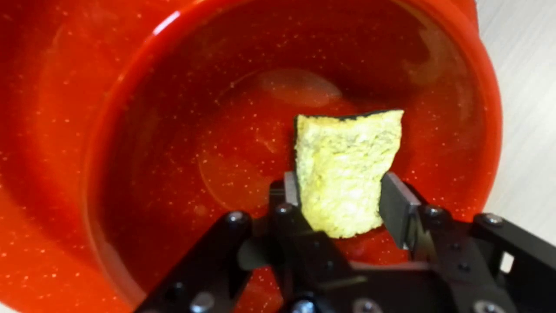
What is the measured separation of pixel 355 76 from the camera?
16.0cm

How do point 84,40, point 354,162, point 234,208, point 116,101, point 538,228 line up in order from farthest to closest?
point 538,228
point 234,208
point 354,162
point 84,40
point 116,101

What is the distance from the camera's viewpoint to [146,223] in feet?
0.483

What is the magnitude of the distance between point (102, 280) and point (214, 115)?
10.2cm

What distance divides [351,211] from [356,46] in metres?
0.080

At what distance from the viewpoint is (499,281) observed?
119mm

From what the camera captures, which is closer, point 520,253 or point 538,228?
point 520,253

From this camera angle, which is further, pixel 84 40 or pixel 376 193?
pixel 376 193

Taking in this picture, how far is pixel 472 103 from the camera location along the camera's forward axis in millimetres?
145

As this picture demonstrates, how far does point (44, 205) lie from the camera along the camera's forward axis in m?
0.145

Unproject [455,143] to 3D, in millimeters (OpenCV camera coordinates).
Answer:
(89, -7, 160)

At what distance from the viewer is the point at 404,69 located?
0.487 feet

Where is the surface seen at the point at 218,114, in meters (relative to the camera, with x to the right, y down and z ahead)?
(-0.030, -0.021, 0.162)

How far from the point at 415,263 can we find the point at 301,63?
0.334 feet

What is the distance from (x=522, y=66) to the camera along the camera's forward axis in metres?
0.187

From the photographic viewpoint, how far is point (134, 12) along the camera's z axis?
0.421ft

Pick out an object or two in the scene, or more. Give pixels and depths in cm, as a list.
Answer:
- bowl (174, 130): 14.8 cm
- pale yellow sponge (349, 147): 15.5 cm

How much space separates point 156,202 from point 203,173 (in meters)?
0.029
